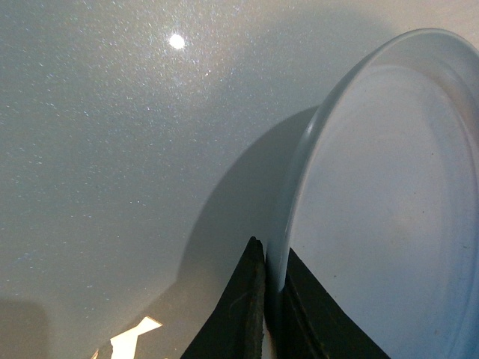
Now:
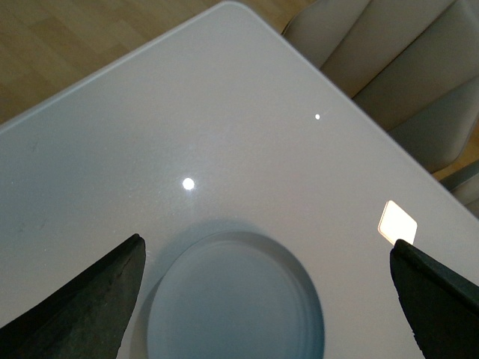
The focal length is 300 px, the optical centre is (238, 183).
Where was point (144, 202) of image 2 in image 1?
out of view
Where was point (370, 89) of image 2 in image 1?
out of view
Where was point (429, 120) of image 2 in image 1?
out of view
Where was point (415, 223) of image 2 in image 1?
out of view
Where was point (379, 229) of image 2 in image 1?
out of view
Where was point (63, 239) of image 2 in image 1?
out of view
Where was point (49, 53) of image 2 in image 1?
out of view
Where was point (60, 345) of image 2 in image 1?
on the gripper
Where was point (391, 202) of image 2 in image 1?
out of view
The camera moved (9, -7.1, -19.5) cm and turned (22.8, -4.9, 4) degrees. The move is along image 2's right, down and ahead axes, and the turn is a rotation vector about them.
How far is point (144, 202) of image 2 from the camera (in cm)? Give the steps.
In image 1: out of view, so can't triangulate
Estimated depth ≈ 34.8 cm
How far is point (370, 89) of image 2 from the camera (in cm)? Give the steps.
In image 1: out of view, so can't triangulate
Estimated depth ≈ 70.9 cm
